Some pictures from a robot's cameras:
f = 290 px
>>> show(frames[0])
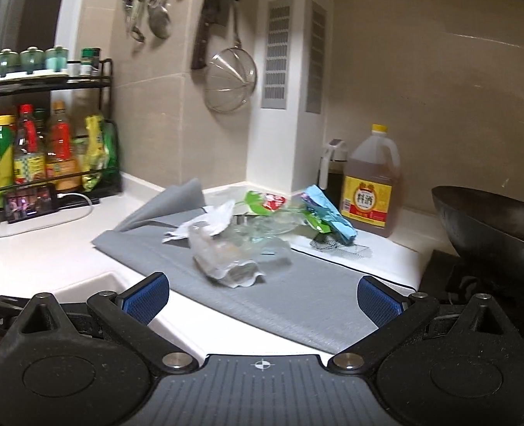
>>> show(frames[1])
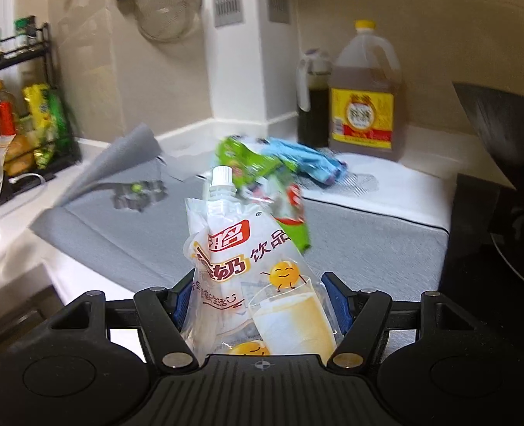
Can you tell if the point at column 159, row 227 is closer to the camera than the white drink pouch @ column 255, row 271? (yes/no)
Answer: no
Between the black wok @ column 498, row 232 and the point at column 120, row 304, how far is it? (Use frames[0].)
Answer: 348 mm
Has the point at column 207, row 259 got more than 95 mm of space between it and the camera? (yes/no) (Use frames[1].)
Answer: yes
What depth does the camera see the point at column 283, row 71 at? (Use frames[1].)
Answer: 556 mm
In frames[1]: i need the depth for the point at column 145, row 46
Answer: 449 mm
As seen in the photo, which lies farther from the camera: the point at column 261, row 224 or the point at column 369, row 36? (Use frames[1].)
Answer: the point at column 369, row 36
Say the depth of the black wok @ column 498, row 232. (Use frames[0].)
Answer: 243 mm
